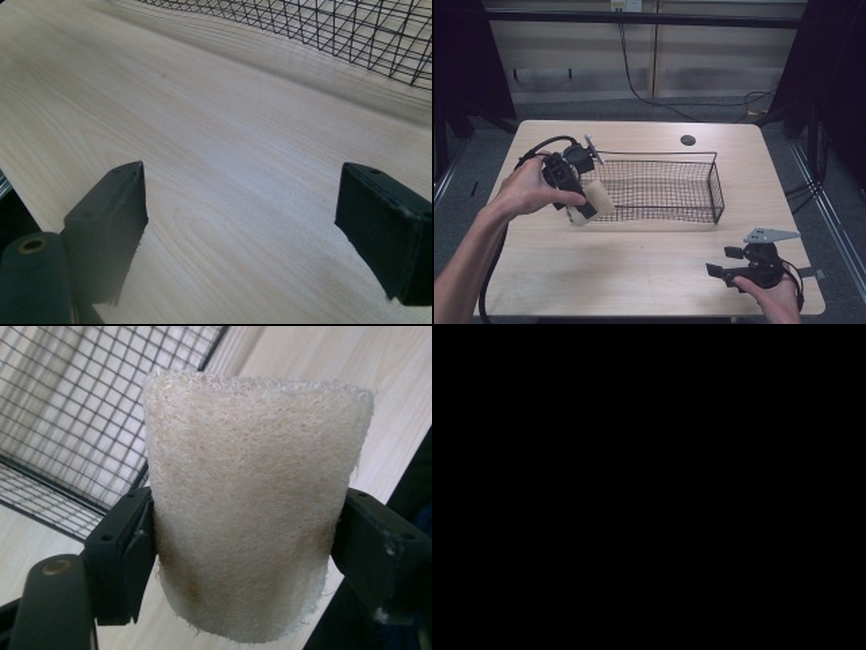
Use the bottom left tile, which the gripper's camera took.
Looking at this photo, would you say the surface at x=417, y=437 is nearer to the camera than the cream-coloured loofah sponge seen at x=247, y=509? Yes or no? No.
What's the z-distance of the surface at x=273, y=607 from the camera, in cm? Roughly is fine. 8
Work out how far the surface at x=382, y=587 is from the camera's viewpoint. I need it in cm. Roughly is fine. 7
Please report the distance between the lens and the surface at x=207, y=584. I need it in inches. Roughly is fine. 3
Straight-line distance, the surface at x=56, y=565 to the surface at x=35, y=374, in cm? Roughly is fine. 24
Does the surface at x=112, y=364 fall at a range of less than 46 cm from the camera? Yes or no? Yes.
